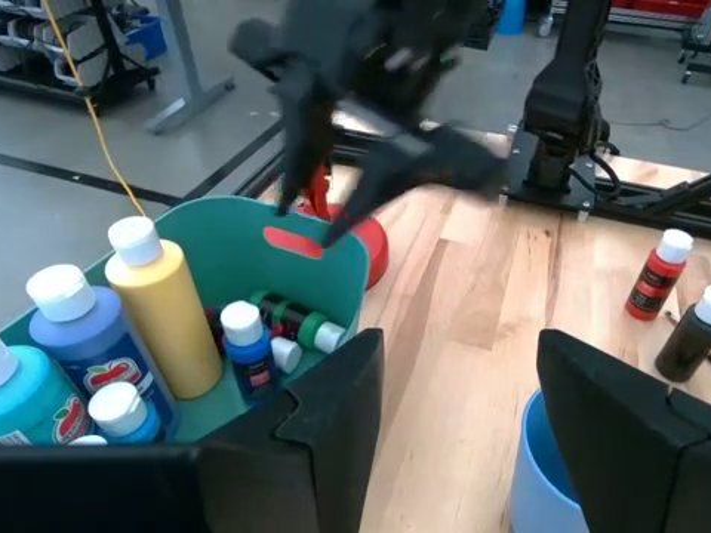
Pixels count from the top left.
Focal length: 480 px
Scanning the photo from left to right, which object comes up first: the white bottle cap near (131,234) or the large light-blue bottle near (12,404)?
the large light-blue bottle

If you pull the white bottle cap near (131,234) toward the centre of the photo, on which side of it are you, left or right?
right

Suppose a leash fixed at the camera lets a toy go as far as the large light-blue bottle near (12,404) at most. Could the toy get to the red paint bottle near (664,265)?
no

If pixel size alone were used to judge real size, would that method overestimate or underestimate the red paint bottle near (664,265) relative to the white bottle cap near (131,234)?
underestimate

If the large light-blue bottle near (12,404) were slid sideways to the nearer side edge of the photo, which edge would it reach, left or right?
left

